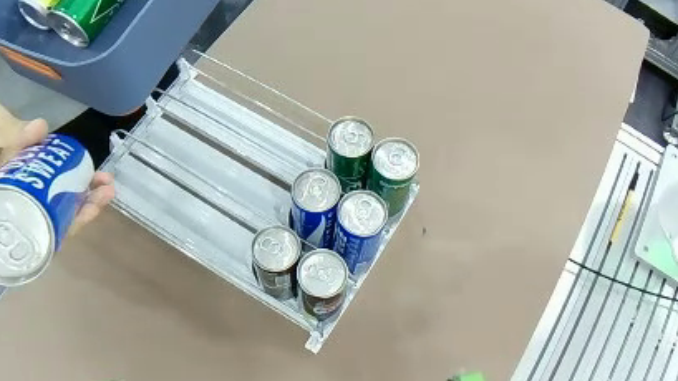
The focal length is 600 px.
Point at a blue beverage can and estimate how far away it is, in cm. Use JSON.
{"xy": [314, 191], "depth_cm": 61.5}
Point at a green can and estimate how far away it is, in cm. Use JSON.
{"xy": [395, 158], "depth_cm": 62.8}
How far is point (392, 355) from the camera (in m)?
0.68
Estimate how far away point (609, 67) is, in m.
0.86
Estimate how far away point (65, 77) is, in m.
0.49
